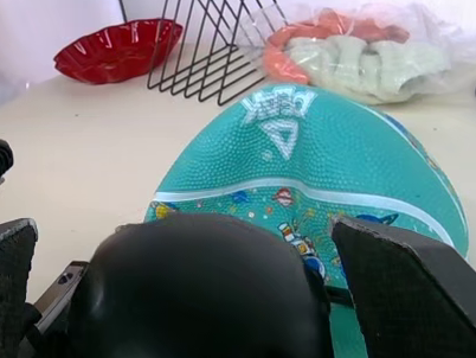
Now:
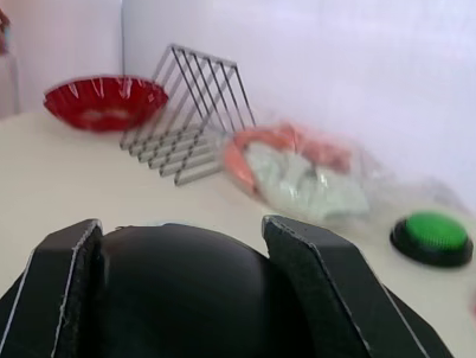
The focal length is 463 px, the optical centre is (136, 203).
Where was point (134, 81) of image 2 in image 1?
[140, 22]
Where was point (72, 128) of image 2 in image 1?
[92, 84]
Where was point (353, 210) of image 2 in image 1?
[432, 69]
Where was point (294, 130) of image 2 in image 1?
[336, 14]
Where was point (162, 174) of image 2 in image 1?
[201, 99]
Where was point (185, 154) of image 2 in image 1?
[221, 73]
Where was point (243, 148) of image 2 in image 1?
[284, 47]
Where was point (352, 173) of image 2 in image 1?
[417, 36]
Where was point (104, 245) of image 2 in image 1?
on the gripper
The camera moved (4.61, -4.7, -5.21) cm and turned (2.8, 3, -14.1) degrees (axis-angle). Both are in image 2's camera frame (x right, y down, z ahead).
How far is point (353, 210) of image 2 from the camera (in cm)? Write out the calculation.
Same point in image 1: (432, 69)
Lens distortion: too large to triangulate
Estimated depth ≈ 54.3 cm
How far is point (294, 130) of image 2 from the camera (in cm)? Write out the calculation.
Same point in image 1: (336, 14)
Lens distortion: small
With the camera's turn undone = (336, 14) rotated by (-2.8, -3, 14.1) degrees = (341, 93)
Disparity in x = 341 - 294 = 47 px
Pixels from centre = 341 - 136 = 205 px
Depth = (focal length * move right - pixels from centre * move ahead) / disparity = (463 * 4.61 - 205 * (-5.21)) / 47 = (2134.43 - (-1068.05)) / 47 = 3202.48 / 47 = 68.1 cm
